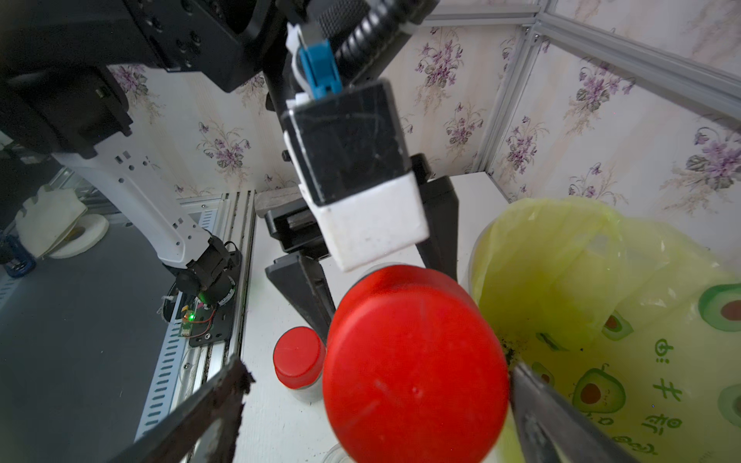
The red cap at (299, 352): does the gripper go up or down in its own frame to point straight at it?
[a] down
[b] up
[a]
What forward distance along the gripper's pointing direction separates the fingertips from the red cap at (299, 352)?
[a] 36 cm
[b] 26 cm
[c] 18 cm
[c]
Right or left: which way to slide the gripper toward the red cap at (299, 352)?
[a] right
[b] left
[b]
